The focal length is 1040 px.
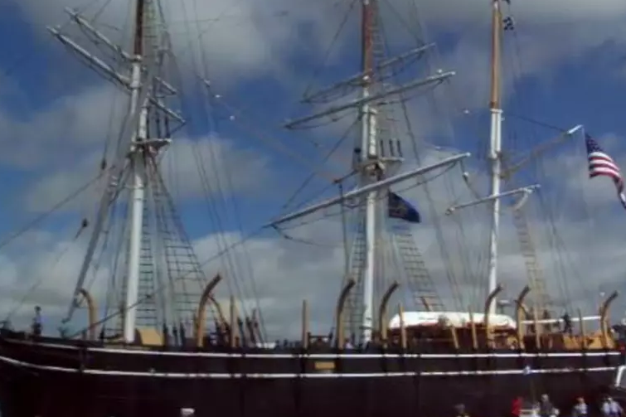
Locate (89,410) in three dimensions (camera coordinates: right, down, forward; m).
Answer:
(-8.86, 8.00, 40.78)

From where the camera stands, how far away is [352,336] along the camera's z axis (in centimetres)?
5602

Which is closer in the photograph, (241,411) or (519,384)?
(241,411)

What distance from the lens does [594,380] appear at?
64.1 meters

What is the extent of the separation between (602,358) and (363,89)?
73.4 ft

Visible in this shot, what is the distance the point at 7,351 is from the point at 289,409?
12.5 metres

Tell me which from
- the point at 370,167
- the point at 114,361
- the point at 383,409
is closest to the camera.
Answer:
the point at 114,361

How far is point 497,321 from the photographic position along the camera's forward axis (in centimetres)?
6405

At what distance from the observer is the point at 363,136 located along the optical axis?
62.0 metres

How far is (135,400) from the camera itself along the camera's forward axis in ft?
135

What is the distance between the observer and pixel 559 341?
212 ft

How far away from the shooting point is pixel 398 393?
2000 inches

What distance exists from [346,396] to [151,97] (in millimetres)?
16498

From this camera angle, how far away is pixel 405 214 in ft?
197

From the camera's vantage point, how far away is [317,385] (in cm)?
4669

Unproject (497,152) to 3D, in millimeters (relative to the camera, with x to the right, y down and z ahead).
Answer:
(12552, -3848, 71358)

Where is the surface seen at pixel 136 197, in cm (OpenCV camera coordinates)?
(-784, -48, 4589)

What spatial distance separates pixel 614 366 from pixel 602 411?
13.2 ft

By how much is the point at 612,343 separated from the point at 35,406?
134ft

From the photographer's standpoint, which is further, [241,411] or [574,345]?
[574,345]

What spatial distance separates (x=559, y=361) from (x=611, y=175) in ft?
38.1

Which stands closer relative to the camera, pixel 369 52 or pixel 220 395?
pixel 220 395

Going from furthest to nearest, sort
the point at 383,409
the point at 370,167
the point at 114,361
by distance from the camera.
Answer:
the point at 370,167
the point at 383,409
the point at 114,361
